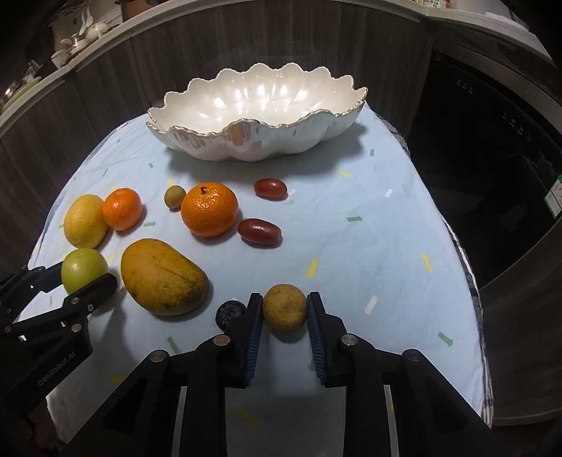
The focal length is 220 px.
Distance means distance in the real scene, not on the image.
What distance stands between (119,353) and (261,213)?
6.68 inches

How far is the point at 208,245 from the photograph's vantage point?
0.168 meters

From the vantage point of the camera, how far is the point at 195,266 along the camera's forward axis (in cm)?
13.7

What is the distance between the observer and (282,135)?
0.550 feet

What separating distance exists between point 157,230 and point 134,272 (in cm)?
7.2

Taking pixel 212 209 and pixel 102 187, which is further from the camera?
pixel 102 187

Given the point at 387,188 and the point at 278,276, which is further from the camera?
the point at 387,188

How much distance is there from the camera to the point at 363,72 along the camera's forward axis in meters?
0.500

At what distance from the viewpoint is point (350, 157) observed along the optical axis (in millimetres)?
224

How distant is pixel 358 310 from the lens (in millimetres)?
135

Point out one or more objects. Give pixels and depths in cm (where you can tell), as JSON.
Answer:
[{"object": "light blue patterned cloth", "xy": [368, 228], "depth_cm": 17.0}, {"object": "dark appliance", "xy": [491, 159]}, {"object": "small brown-yellow round fruit", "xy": [285, 309], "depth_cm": 10.5}]

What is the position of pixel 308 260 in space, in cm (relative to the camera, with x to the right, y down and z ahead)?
(1.7, 1.3, 15.7)

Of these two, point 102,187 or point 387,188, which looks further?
point 102,187

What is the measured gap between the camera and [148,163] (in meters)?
0.243

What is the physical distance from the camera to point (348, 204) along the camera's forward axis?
185mm

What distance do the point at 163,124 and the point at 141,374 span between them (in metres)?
0.278

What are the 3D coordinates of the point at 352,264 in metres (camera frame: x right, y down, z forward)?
(0.050, 0.016, 0.153)

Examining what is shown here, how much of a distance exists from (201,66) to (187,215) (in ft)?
2.212
